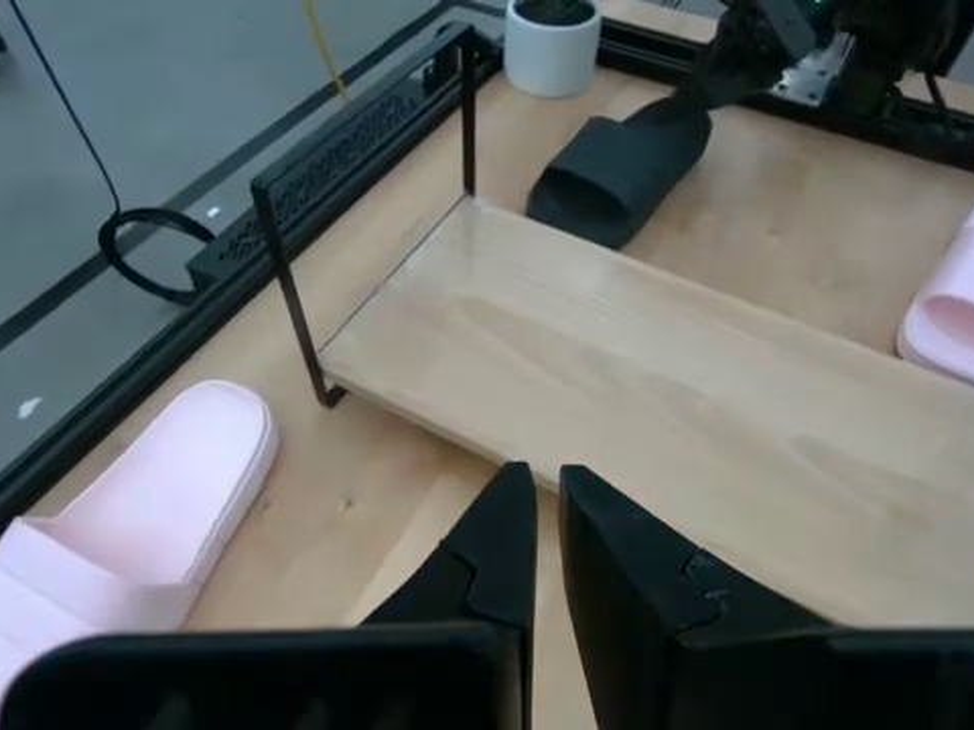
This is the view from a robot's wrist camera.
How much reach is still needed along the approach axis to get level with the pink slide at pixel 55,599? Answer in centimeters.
15.4 centimeters
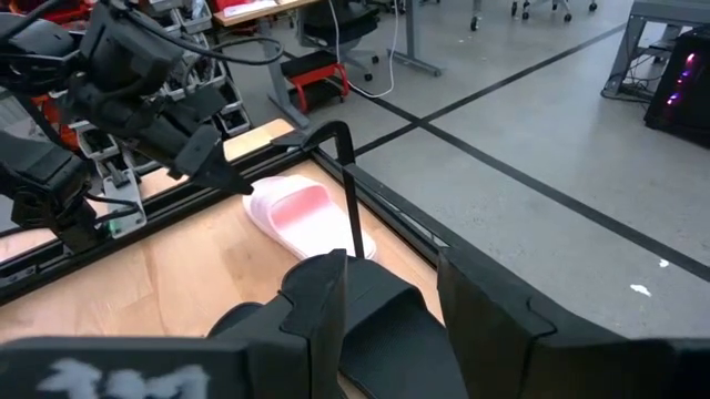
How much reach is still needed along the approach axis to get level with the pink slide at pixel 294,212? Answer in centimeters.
36.4 centimeters
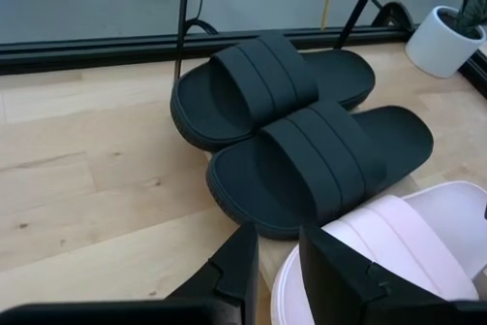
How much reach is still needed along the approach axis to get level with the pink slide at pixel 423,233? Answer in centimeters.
9.2 centimeters
